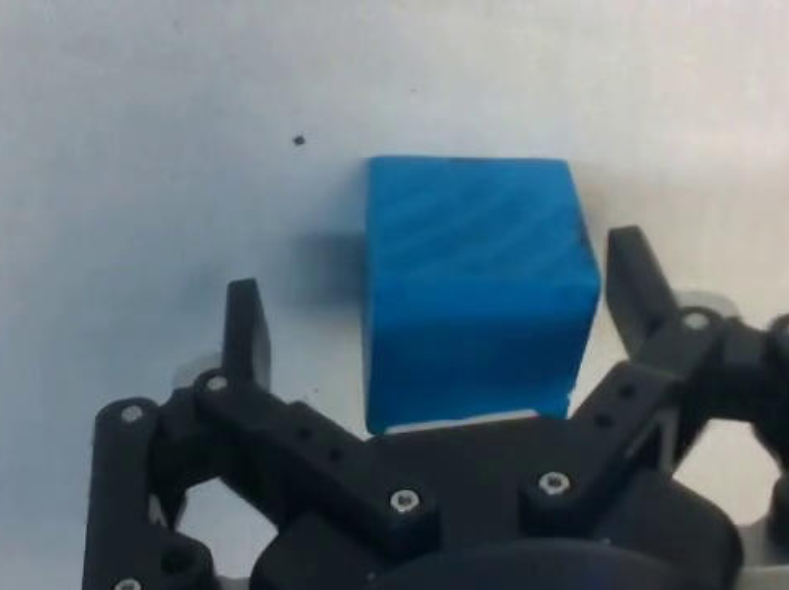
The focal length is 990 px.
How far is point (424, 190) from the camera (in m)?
0.239
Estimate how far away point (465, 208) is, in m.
0.235
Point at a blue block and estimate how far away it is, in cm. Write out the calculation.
Location: (473, 287)
Edge pixels: (364, 295), (597, 295)
Size in pixels = 597 - 364 = 233 px
Physical size ~ 5.1 cm
Depth = focal length * physical size / size in pixels = 990 * 5.1 / 233 = 21.7 cm
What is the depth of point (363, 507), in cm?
13.7
